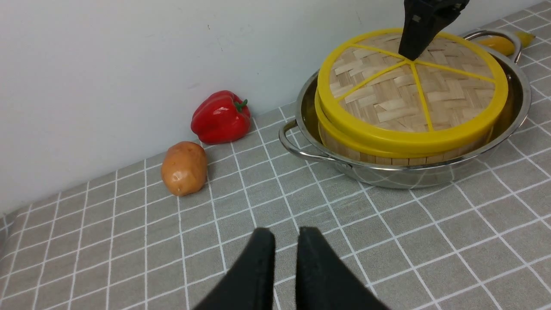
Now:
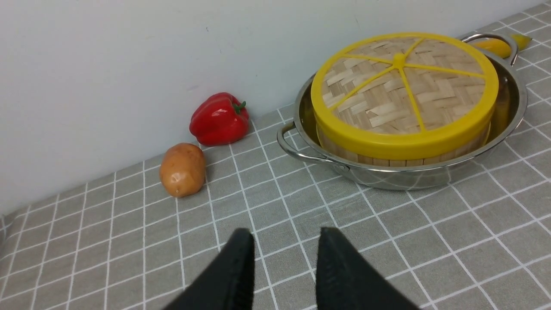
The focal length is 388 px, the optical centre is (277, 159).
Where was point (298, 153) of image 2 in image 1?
[300, 151]
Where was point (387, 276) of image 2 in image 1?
[389, 275]
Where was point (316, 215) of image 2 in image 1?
[318, 213]
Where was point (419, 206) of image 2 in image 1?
[422, 204]
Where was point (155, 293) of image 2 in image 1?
[157, 292]
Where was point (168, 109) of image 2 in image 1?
[170, 107]
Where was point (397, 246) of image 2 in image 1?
[399, 245]
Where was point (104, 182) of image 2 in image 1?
[106, 180]
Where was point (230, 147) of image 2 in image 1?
[231, 145]
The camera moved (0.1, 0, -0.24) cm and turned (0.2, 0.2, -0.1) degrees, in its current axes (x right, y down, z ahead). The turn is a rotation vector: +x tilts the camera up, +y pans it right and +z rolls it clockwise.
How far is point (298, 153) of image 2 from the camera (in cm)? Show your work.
Same point in image 1: (300, 151)
Lens distortion: small
With the camera's turn undone = (300, 151) rotated by (-0.2, -0.2, 0.1) degrees = (299, 152)
Shift in x = 299 - 298 = 1 px, too small to triangulate
Depth ≈ 45.1 cm
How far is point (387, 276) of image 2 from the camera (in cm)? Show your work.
Same point in image 1: (389, 275)
Lens distortion: small
With the camera's turn undone = (389, 275) rotated by (-0.2, -0.2, 0.1) degrees = (387, 277)
Shift in y = 277 - 276 = 1 px, too small to triangulate
Depth ≈ 39.8 cm
